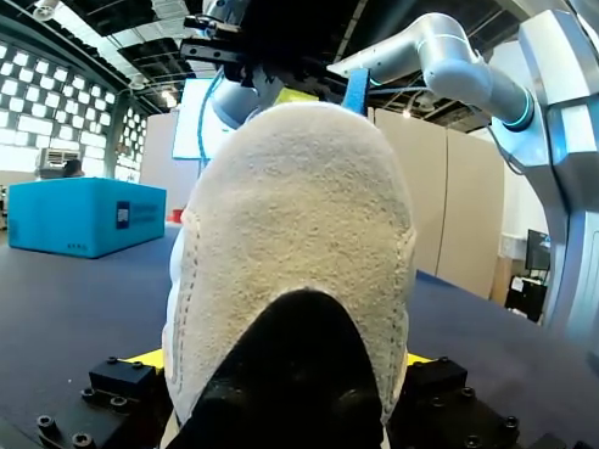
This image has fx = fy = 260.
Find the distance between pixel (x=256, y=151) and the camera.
0.07 metres
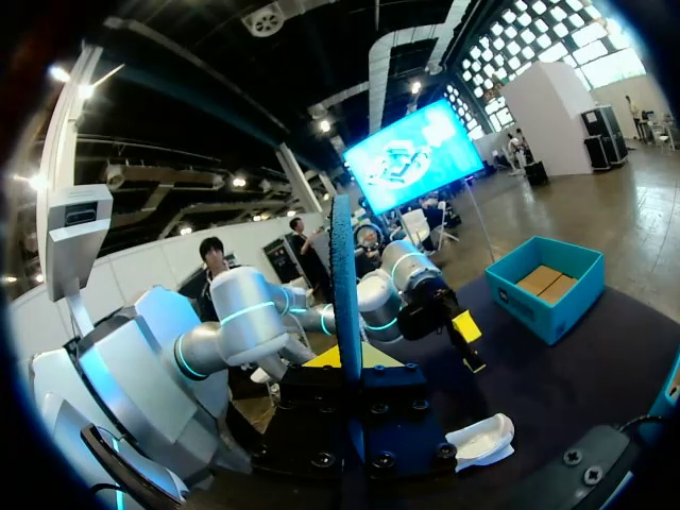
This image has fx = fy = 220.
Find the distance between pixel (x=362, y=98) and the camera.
4.96 metres
